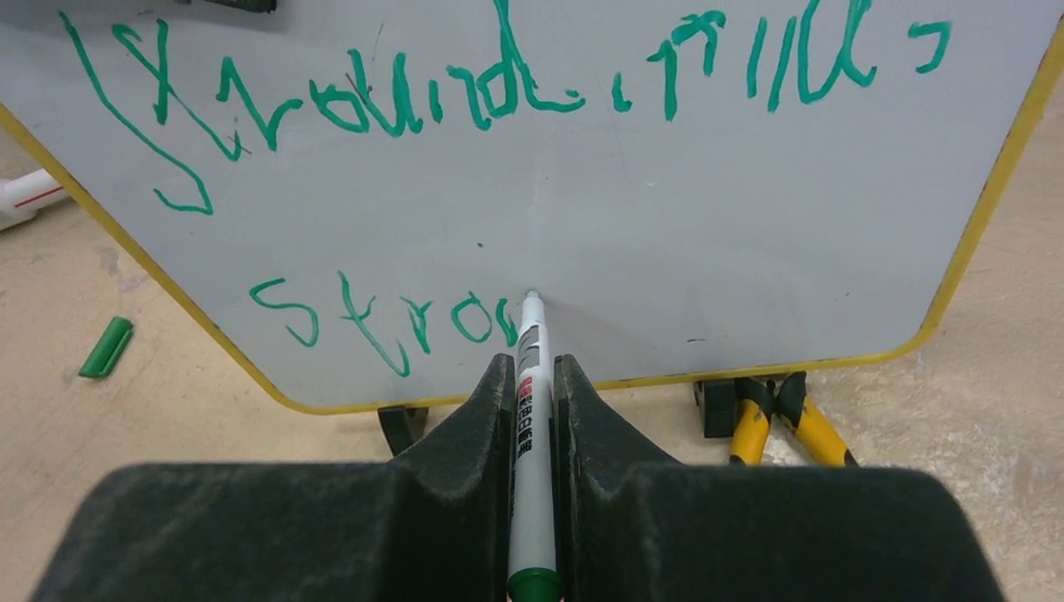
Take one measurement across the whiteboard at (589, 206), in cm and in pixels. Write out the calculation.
True size ~ 29.4 cm
Endpoints: (85, 206), (991, 206)
Size in the image = 991 - 85 = 906 px
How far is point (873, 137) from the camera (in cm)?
15.0
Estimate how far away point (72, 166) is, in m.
0.175
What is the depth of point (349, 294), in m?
0.207
